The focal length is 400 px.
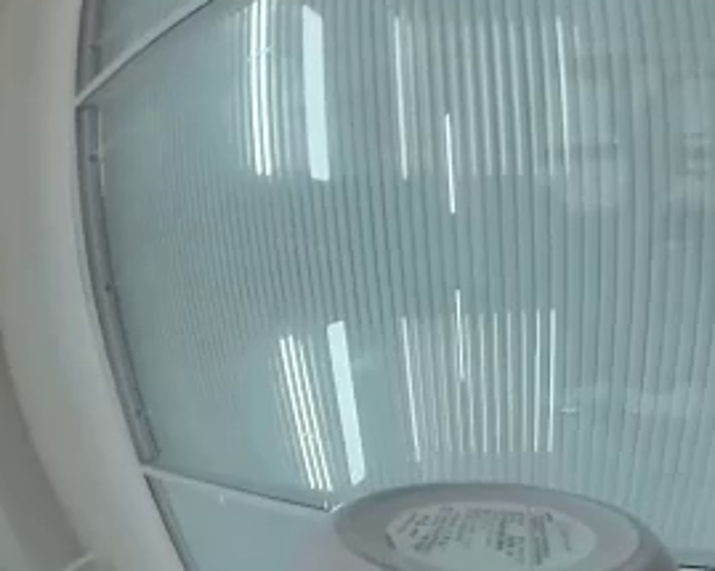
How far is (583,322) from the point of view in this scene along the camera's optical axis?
1.689 feet

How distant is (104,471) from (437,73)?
1.798 m

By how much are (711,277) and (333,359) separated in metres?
0.640

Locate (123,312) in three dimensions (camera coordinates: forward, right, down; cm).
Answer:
(120.1, -69.0, 4.4)

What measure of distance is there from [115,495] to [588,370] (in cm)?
184.8

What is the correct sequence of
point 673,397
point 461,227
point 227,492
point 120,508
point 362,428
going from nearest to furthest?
point 673,397 → point 461,227 → point 362,428 → point 227,492 → point 120,508

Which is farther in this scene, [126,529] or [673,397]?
[126,529]

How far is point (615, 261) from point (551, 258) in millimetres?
90

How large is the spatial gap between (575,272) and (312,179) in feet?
1.564

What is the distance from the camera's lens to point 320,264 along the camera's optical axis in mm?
768

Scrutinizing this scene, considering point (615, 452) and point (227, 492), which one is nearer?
point (615, 452)

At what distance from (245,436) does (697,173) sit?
1020mm

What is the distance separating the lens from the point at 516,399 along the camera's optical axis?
1.882 feet

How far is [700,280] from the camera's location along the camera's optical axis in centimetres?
42.4

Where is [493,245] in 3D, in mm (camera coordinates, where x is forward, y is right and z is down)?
(589, 194, -65)

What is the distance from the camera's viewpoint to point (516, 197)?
568 millimetres

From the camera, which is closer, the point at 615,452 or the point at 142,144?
the point at 615,452

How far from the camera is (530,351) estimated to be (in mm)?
560

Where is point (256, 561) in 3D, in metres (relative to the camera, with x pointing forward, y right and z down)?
(1.028, -0.347, 0.776)

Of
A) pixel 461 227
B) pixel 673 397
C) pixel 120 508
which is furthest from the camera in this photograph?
pixel 120 508

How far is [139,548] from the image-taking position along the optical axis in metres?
1.510

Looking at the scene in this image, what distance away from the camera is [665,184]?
1.479ft

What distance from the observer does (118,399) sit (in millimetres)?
1291
